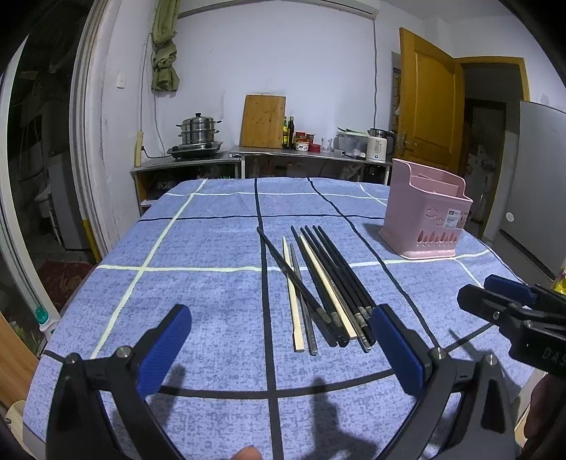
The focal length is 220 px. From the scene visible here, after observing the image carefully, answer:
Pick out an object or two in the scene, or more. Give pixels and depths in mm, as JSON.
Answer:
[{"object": "steel pot", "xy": [198, 132], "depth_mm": 1216}, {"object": "wooden cutting board", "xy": [263, 120], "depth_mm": 1461}, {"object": "yellow door", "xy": [429, 105], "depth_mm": 1178}, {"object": "blue checked tablecloth", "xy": [198, 289], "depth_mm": 222}]

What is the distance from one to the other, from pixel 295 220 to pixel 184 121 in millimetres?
1274

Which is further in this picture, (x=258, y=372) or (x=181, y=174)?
(x=181, y=174)

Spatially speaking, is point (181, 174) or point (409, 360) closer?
point (409, 360)

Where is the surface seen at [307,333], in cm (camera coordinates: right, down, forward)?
(2.5, 8.0, 18.2)

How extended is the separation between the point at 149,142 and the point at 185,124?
0.34 meters

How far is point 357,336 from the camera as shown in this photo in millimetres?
177

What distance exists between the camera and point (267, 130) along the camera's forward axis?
1.49 m

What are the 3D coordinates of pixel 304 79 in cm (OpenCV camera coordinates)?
(19.6, -129.7, 136.8)

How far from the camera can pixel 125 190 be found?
1.07 meters

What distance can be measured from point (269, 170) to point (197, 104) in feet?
2.65

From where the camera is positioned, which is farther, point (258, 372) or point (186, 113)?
point (186, 113)

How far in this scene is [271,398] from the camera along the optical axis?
0.417 ft

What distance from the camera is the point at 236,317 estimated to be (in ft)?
0.64

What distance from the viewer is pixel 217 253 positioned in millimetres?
285

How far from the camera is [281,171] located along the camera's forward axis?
1617 millimetres

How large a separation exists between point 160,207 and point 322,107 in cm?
159.5

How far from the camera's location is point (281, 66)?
129.8 centimetres
